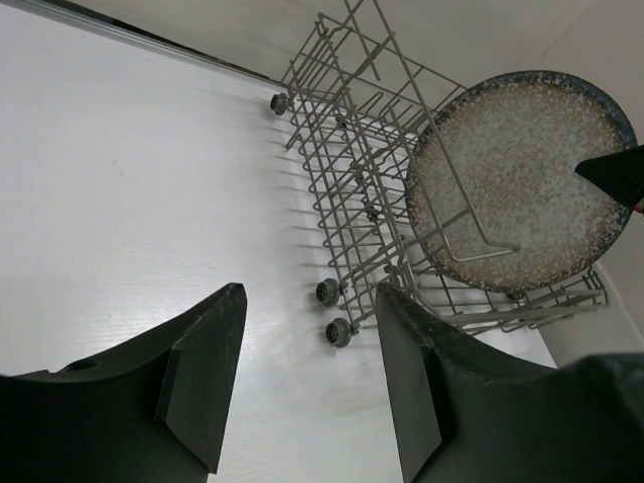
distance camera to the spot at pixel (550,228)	0.452 metres
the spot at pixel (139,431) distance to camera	0.067 metres
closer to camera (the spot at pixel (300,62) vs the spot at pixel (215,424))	the spot at pixel (215,424)
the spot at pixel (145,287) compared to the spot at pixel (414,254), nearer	the spot at pixel (145,287)
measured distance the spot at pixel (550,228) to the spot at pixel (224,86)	0.503 metres
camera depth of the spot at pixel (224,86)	0.621 metres
